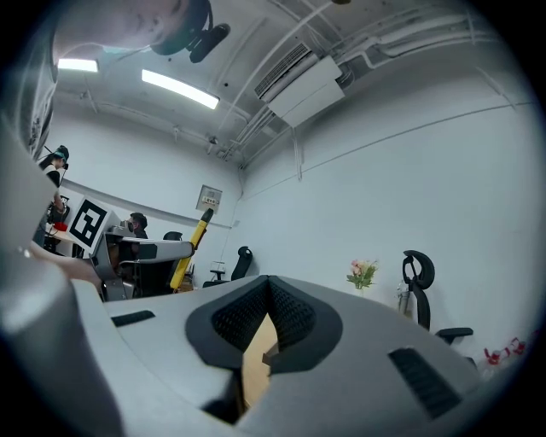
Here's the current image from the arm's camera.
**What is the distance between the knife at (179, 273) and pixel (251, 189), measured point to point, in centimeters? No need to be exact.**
Looks like 262 cm.

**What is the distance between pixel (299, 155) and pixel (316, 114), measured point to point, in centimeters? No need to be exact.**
Looks like 80 cm.

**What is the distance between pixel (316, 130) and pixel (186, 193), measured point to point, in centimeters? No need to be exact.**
Looks like 260 cm.

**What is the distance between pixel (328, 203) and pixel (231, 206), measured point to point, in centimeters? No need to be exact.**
Looks like 225 cm.

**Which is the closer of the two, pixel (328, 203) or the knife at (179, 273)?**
That's the knife at (179, 273).

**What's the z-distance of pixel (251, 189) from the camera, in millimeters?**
Looks like 2694 mm.

